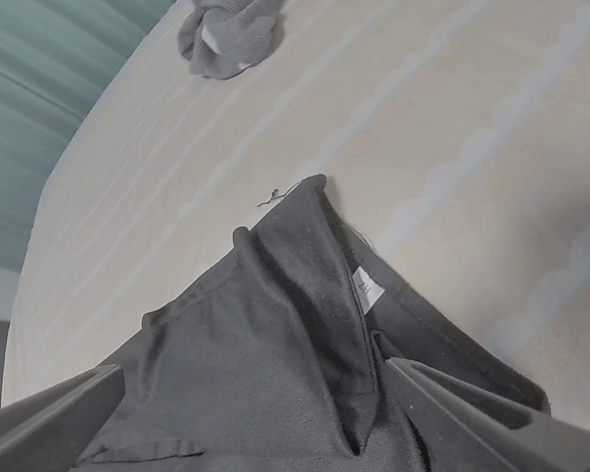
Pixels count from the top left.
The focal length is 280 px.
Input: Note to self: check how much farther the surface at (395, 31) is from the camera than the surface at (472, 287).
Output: about 7.1 cm
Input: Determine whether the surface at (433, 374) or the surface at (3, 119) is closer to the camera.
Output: the surface at (433, 374)
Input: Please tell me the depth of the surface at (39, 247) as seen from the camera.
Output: about 69.8 cm
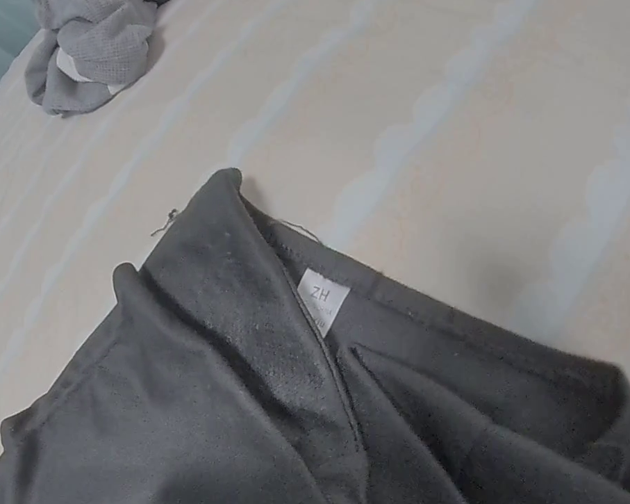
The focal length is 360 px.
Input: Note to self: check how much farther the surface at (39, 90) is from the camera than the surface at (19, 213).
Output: about 7.4 cm
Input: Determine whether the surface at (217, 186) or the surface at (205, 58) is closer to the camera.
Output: the surface at (217, 186)
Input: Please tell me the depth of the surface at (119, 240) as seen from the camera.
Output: about 19.3 cm
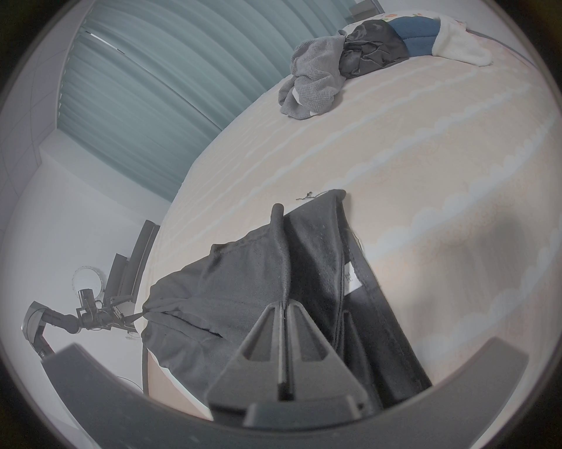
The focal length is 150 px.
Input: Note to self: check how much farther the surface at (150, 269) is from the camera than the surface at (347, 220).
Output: about 48.3 cm
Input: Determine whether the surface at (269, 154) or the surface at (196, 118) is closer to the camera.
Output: the surface at (269, 154)
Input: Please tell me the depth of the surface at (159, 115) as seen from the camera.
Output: about 111.1 cm
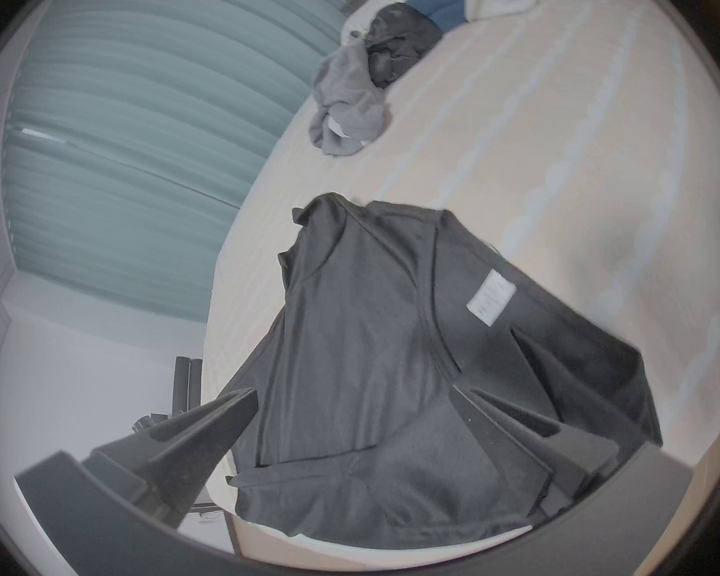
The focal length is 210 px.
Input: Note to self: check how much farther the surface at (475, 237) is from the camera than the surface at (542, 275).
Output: about 3.7 cm
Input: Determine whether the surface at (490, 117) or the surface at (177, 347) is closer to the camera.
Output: the surface at (490, 117)
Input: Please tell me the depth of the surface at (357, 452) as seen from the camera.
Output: about 16.1 cm
